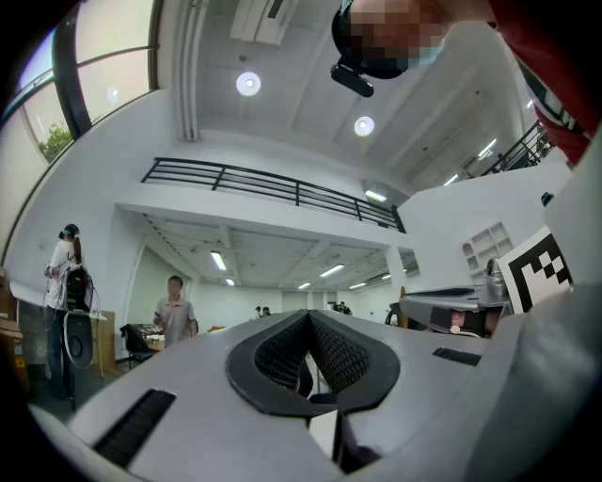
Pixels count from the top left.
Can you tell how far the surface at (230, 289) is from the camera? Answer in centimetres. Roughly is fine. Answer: around 561 centimetres
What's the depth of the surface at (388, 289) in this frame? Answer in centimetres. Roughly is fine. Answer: around 593 centimetres
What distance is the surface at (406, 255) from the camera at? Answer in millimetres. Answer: around 3755 millimetres
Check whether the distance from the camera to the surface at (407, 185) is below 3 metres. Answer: no
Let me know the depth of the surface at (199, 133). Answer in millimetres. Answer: around 2512 millimetres
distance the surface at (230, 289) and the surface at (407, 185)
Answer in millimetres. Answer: around 8883 millimetres
